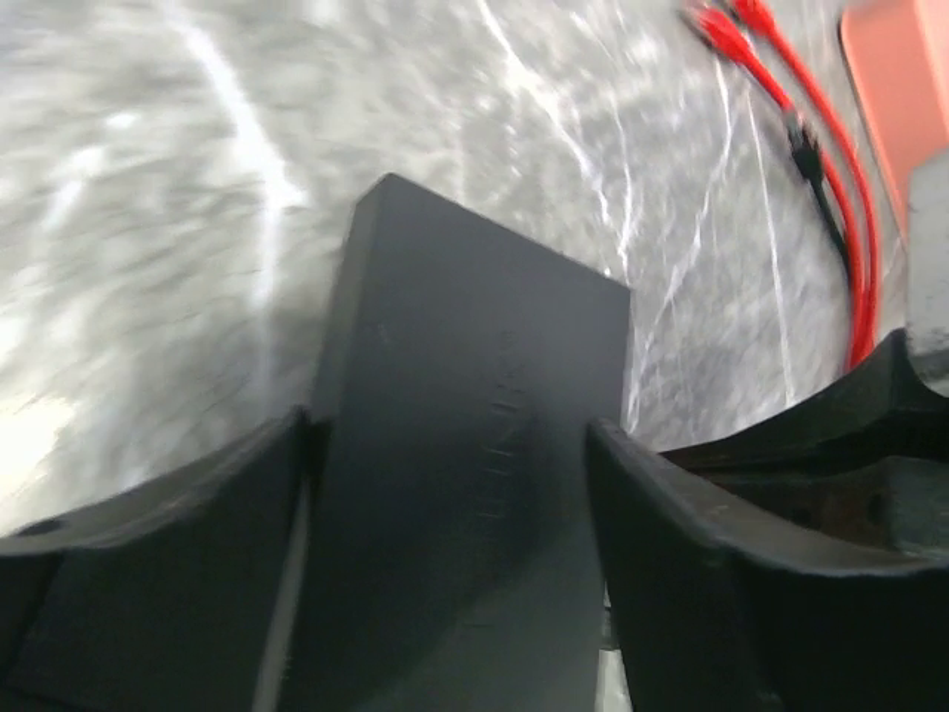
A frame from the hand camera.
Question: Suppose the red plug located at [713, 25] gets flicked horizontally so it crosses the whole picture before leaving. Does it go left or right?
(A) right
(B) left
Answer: (B) left

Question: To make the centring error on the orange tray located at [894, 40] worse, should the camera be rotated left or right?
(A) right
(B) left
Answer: (B) left

